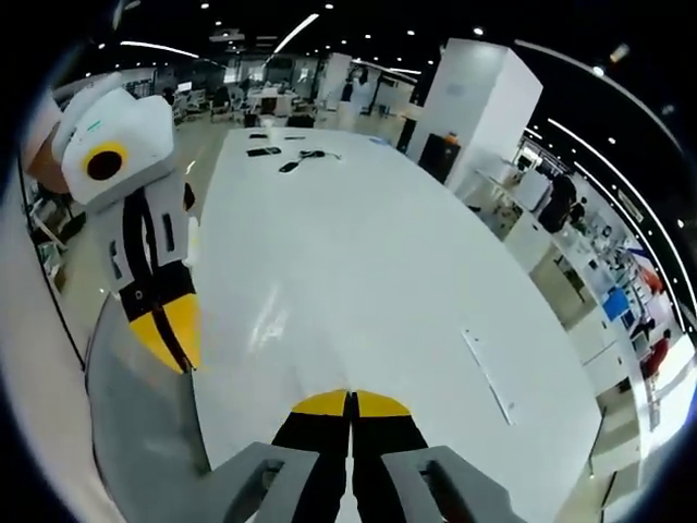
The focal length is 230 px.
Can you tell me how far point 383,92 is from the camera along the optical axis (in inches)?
186.08

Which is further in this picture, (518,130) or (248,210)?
(518,130)

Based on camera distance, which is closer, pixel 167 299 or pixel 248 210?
pixel 167 299

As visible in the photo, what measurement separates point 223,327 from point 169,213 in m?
0.323

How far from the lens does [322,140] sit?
48.13 inches

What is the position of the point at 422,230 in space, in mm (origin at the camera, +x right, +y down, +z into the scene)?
(249, -173, 754)

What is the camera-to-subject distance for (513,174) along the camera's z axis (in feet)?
6.120

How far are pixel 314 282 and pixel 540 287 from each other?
3.887 m

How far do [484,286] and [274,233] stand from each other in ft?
2.123

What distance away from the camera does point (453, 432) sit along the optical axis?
338 millimetres

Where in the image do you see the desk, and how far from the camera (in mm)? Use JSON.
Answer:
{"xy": [359, 283], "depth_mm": 527}

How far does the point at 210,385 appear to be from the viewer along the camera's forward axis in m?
0.300

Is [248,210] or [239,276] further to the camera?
[248,210]

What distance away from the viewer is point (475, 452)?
0.309 metres

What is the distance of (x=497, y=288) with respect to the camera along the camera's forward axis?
66.3cm

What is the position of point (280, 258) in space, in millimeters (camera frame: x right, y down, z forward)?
(-162, -50, 516)

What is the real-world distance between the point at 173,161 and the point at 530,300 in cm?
101.2

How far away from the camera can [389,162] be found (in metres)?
1.186
